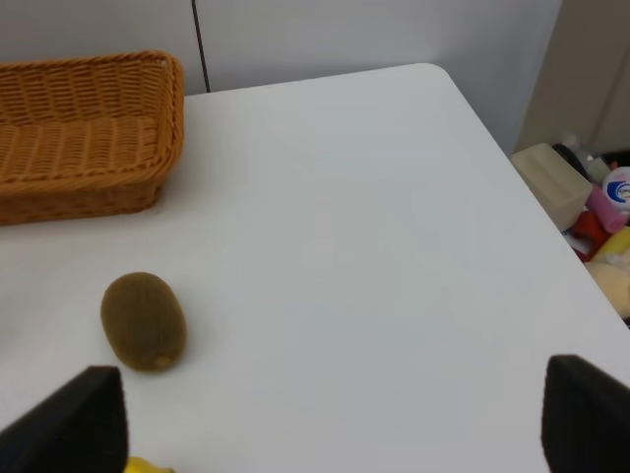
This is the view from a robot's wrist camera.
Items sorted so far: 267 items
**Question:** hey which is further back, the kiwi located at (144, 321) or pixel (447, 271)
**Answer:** Pixel (447, 271)

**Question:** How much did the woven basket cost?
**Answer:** I can't tell the basket's price from a photo.

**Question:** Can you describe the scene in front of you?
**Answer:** I see a white table with a brown woven basket near the back left, a brown oval object in front of it, and part of something yellow at the bottom edge. Several assorted items are piled beyond the table's right side, and two dark, blurry shapes, likely my gripper's fingers, show at the lower corners.

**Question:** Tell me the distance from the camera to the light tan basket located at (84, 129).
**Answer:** Approx. 58.4 centimeters

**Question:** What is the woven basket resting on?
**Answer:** The woven basket is on the white table.

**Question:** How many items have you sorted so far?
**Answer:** 267 items

